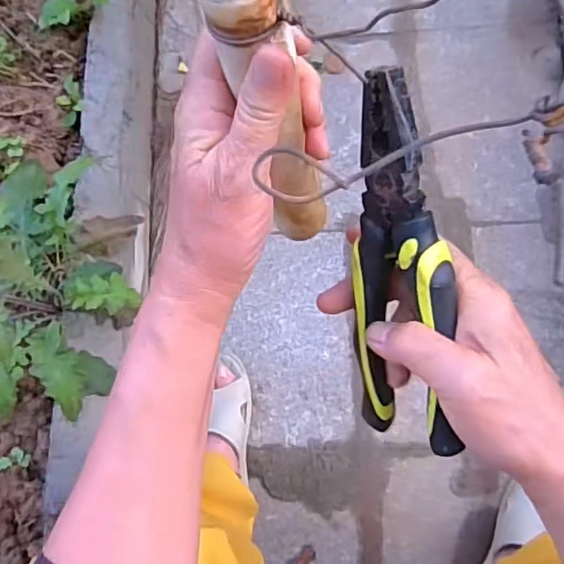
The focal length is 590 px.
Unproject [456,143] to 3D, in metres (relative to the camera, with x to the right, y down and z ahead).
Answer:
(0.248, -0.198, 0.842)

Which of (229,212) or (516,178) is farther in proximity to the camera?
(516,178)

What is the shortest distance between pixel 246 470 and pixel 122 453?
1.779 ft

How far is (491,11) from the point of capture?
868mm

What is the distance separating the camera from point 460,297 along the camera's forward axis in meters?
0.282

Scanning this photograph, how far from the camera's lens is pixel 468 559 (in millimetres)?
748

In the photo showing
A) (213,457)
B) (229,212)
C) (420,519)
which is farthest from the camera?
(420,519)

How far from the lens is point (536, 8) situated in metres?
0.854

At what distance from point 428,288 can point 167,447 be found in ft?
0.469

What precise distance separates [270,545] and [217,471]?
9.90 inches

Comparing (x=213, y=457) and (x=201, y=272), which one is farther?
(x=213, y=457)

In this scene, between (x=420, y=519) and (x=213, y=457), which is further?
(x=420, y=519)

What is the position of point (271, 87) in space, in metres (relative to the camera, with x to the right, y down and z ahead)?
(-0.004, -0.077, 0.234)

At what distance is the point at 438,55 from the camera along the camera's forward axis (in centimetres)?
87.4

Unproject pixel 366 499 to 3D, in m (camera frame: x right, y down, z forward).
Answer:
(0.111, 0.288, 0.782)

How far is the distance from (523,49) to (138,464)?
82.6cm

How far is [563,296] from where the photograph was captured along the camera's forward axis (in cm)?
79.4

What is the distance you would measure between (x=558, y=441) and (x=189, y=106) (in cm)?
21.8

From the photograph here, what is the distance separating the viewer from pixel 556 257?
2.646 ft

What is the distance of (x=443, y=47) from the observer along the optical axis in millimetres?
874

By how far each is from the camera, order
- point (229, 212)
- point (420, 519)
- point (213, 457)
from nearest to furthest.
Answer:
1. point (229, 212)
2. point (213, 457)
3. point (420, 519)

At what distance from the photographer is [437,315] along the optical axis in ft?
0.914

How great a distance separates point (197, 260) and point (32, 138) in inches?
24.61
